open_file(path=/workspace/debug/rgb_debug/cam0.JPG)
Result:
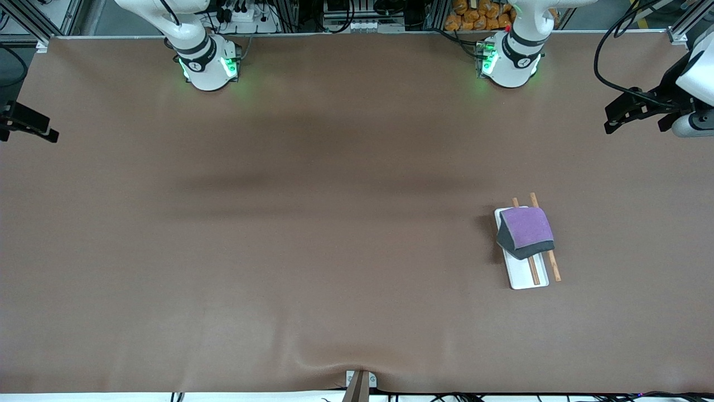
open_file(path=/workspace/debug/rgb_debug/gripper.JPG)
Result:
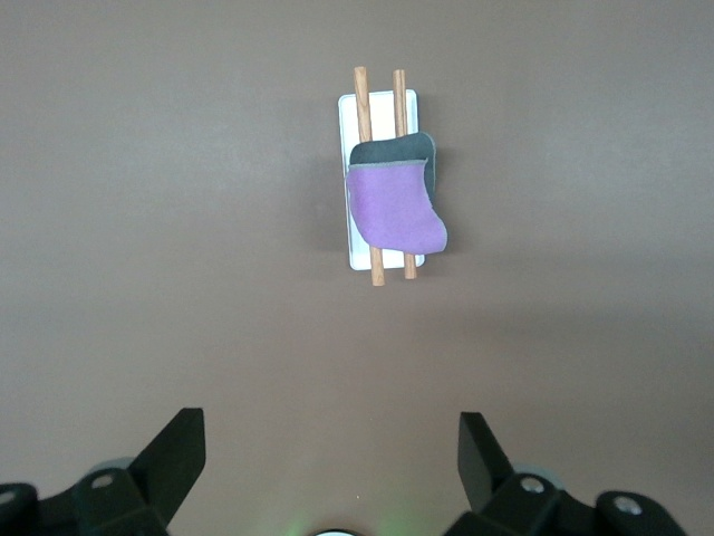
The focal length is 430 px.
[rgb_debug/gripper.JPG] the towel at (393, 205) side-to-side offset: 1.8 inches right
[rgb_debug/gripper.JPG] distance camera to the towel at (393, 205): 19.3 inches
